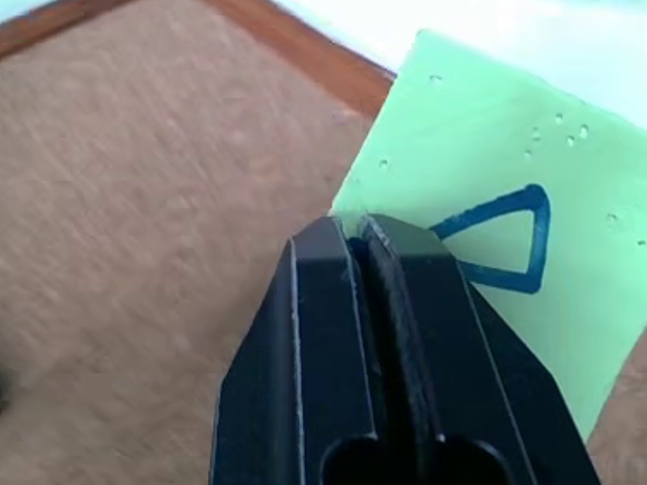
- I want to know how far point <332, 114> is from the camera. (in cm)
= 21.8
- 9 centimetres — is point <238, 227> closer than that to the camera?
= No.
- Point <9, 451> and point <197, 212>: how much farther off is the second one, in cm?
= 4.5
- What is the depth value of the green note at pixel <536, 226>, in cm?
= 10.4
